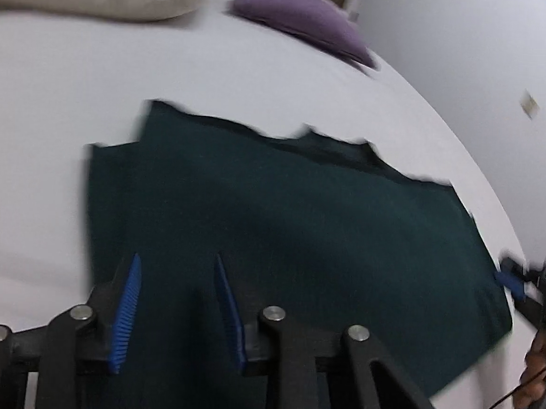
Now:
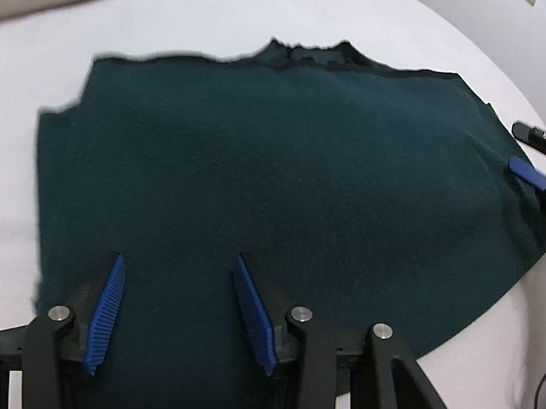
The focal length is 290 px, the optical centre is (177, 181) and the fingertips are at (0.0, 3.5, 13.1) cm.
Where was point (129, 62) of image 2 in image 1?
[182, 114]
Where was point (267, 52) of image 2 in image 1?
[303, 139]
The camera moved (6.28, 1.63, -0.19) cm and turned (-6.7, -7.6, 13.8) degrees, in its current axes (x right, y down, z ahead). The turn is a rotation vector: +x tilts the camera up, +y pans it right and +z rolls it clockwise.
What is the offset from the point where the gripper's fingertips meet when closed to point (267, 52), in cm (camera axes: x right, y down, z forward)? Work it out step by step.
Match in image 1: (303, 139)
Lens distortion: significant, but it mostly cancels in the depth
Corrected for the turn = (303, 139) rotated by (6.7, 7.6, -13.8) degrees = (337, 63)
Shift in x = 337 - 267 = 70 px
Pixels from centre = 337 - 177 = 160 px
Depth = (focal length · move right - pixels from centre · move ahead) / shift = (290 · 6.28 - 160 · (-0.19)) / 70 = (1821.2 - (-30.4)) / 70 = 1851.6 / 70 = 26.5 cm
Right of the camera ≈ 9.3 cm
Down from the camera ≈ -13.2 cm
Offset = (right, down, depth) - fingertips = (9.3, -13.2, 26.5) - (0.0, 3.5, 13.1) = (9.3, -16.7, 13.4) cm
Would closing now pinch that exact spot? no
